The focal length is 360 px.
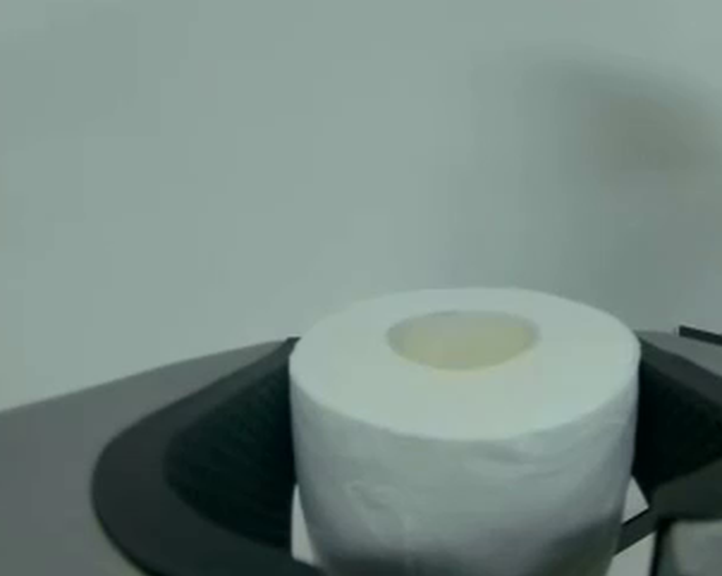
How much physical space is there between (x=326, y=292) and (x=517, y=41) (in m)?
0.217

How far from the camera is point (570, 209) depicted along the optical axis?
0.724 ft

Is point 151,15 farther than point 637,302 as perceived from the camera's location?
No

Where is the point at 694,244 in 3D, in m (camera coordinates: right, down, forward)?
(0.291, -0.018, 0.236)

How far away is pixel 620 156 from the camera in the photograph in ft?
0.711

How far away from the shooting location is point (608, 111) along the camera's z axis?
210 mm

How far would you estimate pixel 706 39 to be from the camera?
0.203 meters

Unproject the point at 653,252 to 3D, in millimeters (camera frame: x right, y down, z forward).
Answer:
(232, -15, 231)

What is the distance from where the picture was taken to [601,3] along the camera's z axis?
0.194 metres

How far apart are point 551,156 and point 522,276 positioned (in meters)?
0.087

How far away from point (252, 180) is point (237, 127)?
0.106 ft

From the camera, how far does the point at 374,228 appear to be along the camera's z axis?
0.215 metres

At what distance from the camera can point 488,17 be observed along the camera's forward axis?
194mm

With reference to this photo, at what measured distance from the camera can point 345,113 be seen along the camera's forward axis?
0.202 metres

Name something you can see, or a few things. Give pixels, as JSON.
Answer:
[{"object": "toilet paper roll", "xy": [460, 498]}]

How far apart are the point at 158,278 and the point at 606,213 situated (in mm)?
299
